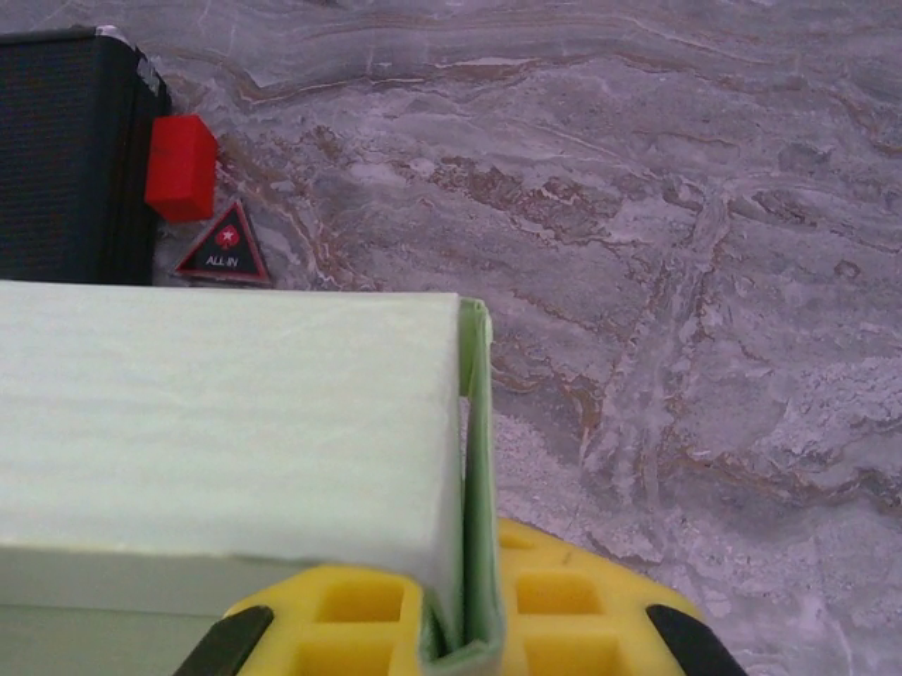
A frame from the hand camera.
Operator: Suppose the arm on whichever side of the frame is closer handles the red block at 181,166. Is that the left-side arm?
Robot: yes
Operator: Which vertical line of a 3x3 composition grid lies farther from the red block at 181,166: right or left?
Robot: right
